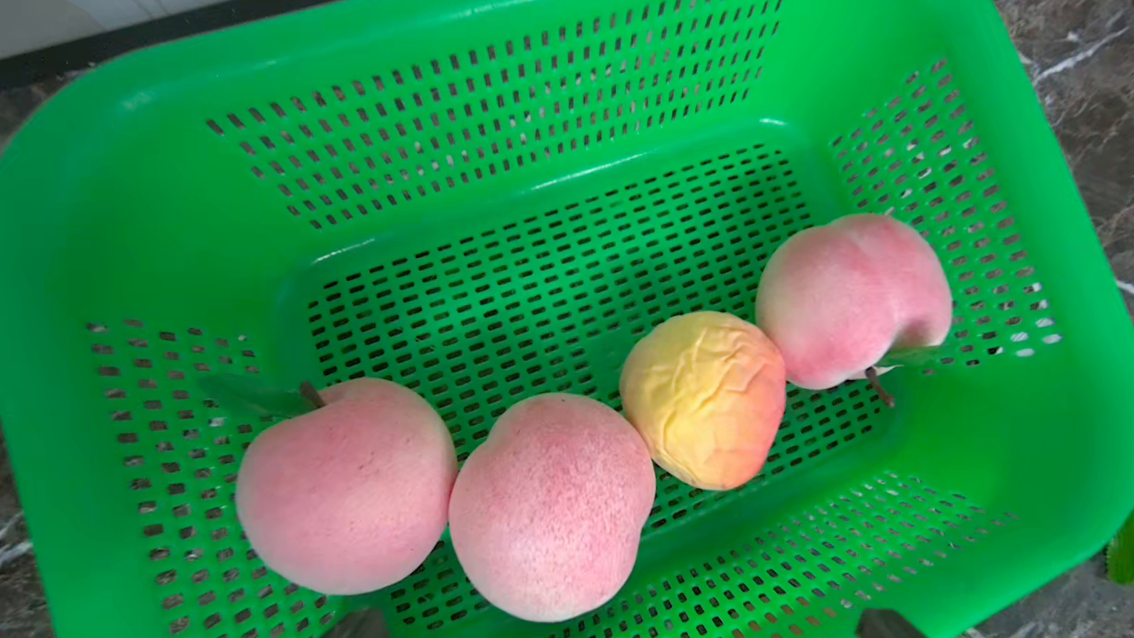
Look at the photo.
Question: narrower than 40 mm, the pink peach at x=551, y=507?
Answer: No.

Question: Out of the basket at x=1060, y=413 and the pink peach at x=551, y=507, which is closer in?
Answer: pink peach

